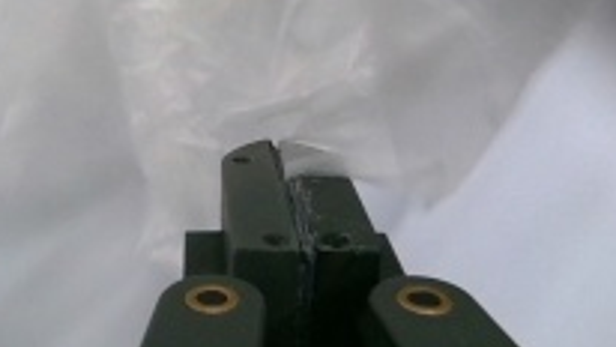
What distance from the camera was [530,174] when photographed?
6.96 inches

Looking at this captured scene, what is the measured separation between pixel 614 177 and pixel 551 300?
4.7cm

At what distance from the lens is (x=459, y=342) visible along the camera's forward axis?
6.9cm

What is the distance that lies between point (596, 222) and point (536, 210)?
1.6cm

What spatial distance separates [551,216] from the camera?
170mm

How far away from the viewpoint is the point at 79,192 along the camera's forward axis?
0.14 meters

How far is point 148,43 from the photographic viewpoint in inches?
6.55

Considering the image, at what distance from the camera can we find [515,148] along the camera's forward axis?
0.18 metres

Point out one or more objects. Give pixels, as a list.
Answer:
- film (282,151)

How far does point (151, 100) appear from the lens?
15.7 cm

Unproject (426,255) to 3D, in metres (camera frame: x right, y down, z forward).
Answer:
(0.026, 0.019, 0.152)

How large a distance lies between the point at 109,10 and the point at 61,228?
0.07m

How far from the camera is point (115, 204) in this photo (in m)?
0.14

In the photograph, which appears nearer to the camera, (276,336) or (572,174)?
(276,336)

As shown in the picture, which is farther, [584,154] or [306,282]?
[584,154]

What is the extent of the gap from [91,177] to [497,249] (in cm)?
9.5

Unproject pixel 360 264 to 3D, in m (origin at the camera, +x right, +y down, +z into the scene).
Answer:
(0.006, 0.011, 0.083)
